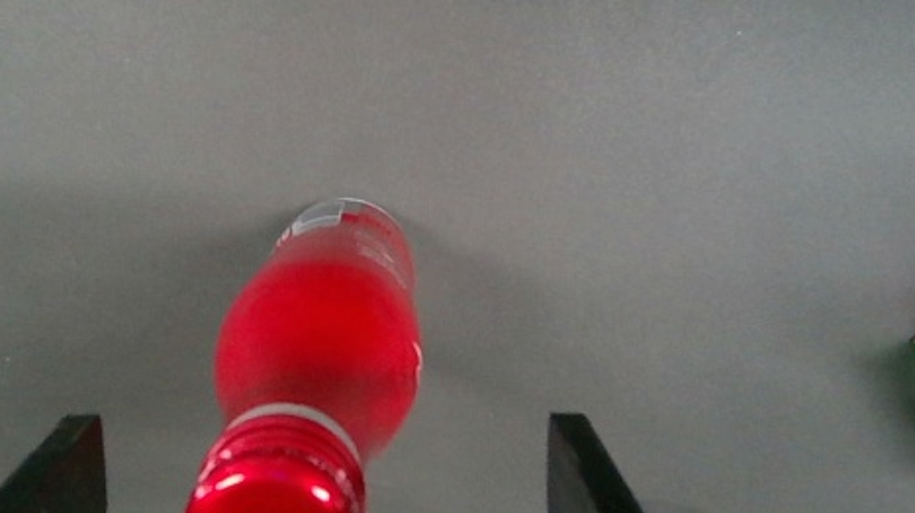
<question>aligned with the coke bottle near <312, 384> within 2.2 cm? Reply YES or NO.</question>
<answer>YES.</answer>
